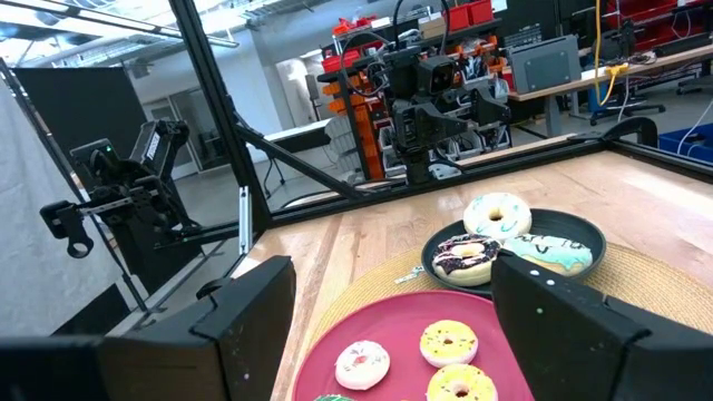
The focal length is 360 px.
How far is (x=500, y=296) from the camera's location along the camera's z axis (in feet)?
0.32

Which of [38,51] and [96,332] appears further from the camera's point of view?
[38,51]

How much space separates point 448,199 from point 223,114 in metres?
0.48

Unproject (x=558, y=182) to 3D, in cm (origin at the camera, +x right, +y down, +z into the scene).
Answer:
(34.1, -3.6, 61.4)

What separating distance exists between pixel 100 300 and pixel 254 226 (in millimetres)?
2153

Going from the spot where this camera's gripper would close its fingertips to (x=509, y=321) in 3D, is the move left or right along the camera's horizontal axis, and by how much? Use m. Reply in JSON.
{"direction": "right", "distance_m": 0.029}

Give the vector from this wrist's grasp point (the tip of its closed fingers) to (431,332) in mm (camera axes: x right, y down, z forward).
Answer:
(54, 97, 213)

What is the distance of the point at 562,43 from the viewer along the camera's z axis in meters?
1.96

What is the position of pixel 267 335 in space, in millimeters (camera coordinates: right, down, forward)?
(-20, 30, 80)

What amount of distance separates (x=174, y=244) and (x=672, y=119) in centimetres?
372.4

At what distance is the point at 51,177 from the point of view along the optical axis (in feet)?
7.05

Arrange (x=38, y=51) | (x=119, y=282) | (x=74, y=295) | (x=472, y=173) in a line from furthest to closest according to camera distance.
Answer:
(x=38, y=51) → (x=119, y=282) → (x=74, y=295) → (x=472, y=173)

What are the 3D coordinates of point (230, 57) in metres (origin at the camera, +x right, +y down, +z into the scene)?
(-1.672, -1.889, 4.658)

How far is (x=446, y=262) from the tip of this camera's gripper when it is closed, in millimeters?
312

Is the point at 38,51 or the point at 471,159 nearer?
the point at 471,159

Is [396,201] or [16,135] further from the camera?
[16,135]

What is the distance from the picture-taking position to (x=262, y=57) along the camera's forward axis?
15.279 feet

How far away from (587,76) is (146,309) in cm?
318.9

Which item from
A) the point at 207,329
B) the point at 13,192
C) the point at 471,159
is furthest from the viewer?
the point at 13,192

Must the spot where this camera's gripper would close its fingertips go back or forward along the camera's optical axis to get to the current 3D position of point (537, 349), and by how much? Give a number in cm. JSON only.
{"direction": "back", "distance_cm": 2.7}

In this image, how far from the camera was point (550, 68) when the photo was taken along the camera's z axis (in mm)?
2009

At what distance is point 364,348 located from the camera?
1.077 feet

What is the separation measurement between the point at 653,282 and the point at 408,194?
1.524ft

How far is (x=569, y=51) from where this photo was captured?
196.2 centimetres

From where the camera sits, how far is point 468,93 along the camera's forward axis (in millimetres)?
571

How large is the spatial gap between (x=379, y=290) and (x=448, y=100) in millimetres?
309

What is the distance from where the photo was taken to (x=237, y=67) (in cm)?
468.3
